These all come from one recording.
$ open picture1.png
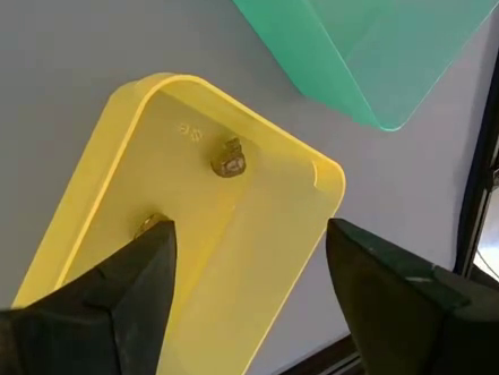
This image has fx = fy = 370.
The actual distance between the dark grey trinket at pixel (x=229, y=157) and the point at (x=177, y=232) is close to 5.9 cm.
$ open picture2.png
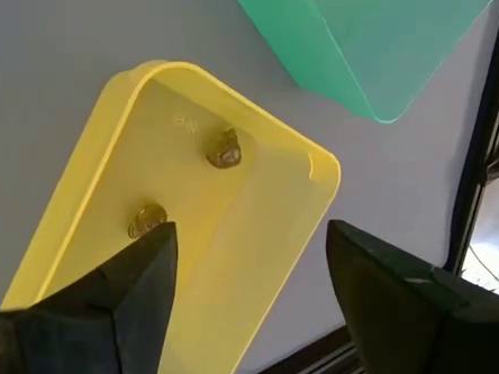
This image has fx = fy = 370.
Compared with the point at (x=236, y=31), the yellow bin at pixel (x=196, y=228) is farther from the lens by 3.2 cm.
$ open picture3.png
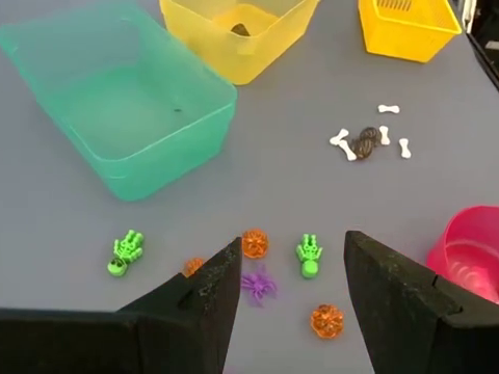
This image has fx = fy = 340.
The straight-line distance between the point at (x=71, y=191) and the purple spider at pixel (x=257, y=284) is 17.2 cm.
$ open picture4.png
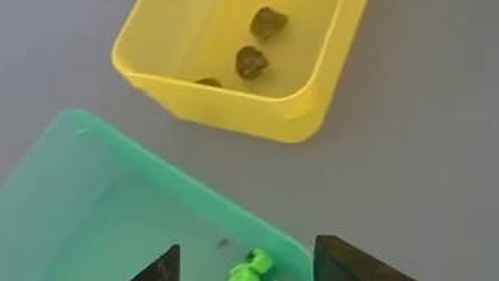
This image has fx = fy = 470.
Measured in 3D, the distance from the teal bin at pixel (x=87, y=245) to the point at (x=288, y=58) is 18.3 cm.
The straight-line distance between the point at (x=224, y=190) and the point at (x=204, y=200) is 4.8 cm.
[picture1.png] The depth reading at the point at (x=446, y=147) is 37.6 cm.
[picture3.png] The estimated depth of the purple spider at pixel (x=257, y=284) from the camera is 25.5 cm.
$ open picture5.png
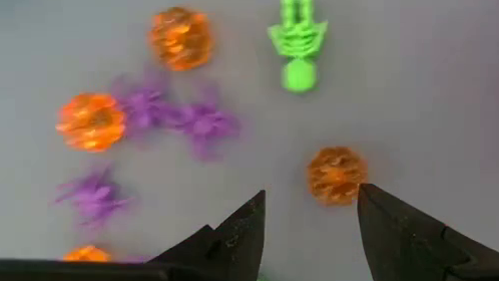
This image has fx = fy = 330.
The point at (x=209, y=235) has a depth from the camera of 6.9 cm.
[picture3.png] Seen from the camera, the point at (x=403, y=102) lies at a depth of 40.7 cm.
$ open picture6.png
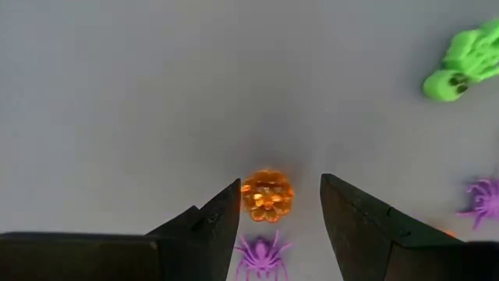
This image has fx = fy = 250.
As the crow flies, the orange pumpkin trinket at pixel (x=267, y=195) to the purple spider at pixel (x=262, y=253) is 3.3 cm.
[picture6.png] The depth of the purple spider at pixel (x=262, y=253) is 12.4 cm.
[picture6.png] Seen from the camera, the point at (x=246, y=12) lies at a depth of 10.0 cm.
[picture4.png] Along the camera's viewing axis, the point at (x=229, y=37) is 34.5 cm out.
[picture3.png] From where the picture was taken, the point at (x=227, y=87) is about 28.5 cm away.
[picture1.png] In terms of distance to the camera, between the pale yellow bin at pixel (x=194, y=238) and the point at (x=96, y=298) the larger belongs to the pale yellow bin at pixel (x=194, y=238).
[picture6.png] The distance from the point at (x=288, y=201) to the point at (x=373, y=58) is 7.0 cm.
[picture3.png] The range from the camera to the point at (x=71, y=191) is 28.0 cm.
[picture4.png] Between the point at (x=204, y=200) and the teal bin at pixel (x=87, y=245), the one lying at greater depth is the teal bin at pixel (x=87, y=245).
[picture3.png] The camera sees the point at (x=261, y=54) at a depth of 36.2 cm.
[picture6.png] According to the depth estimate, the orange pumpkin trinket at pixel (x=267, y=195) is 11.2 cm from the camera.
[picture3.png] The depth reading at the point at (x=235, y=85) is 38.3 cm.
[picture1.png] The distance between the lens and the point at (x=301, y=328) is 34.6 cm.
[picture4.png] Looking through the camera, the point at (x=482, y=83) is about 28.4 cm away.
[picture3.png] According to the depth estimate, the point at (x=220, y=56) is 36.1 cm from the camera.
